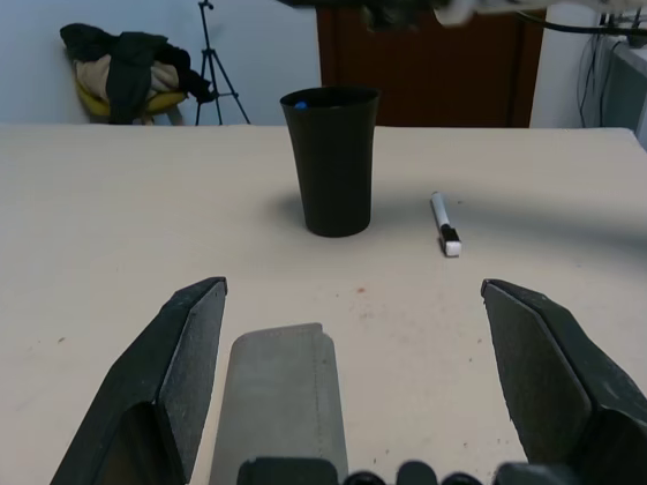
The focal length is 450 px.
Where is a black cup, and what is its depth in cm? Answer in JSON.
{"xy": [330, 120], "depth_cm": 33.3}
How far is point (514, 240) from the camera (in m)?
0.362
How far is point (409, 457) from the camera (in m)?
0.208
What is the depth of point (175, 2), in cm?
200.3
